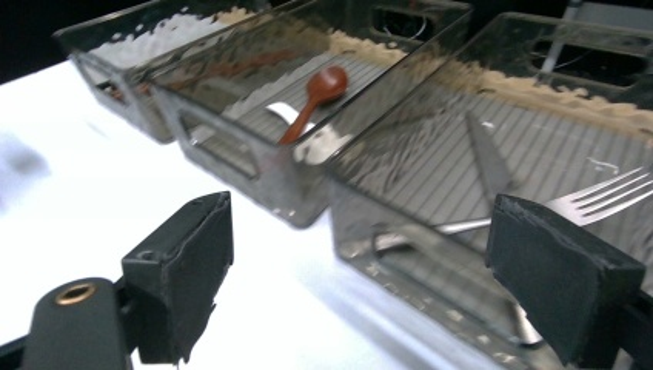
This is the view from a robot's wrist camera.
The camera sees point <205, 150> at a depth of 25.9cm.
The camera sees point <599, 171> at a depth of 25.6cm.
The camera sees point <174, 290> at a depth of 6.3cm.
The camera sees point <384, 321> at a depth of 18.7cm.
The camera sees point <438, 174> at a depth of 26.4cm.
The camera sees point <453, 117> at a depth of 31.3cm.
